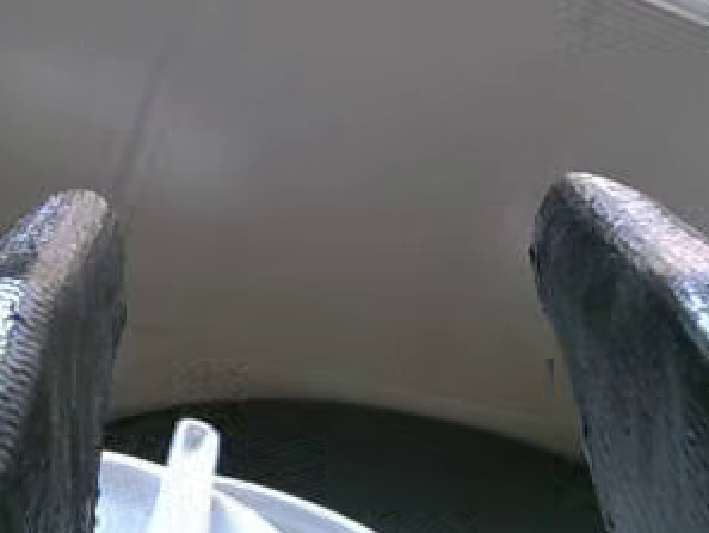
Query: The spot at pixel <330, 393> vs the spot at pixel <122, 144>: how much deeper into the scene is the first in centimeters? Leave out the unit.
Result: 10.3
